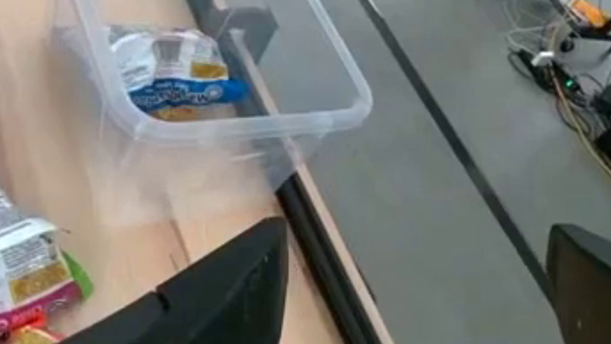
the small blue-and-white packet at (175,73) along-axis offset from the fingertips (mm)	379
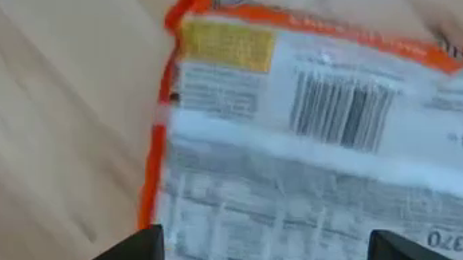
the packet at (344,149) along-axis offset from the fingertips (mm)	42
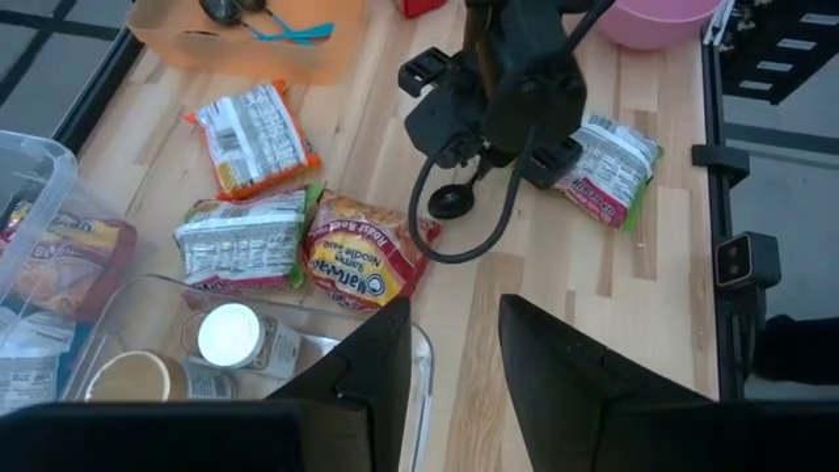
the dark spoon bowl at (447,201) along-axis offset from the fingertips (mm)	328
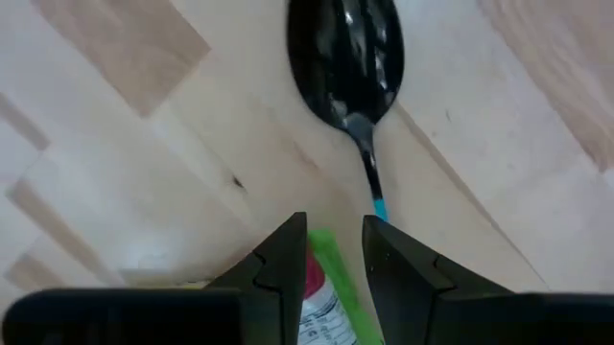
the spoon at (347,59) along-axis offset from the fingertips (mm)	28
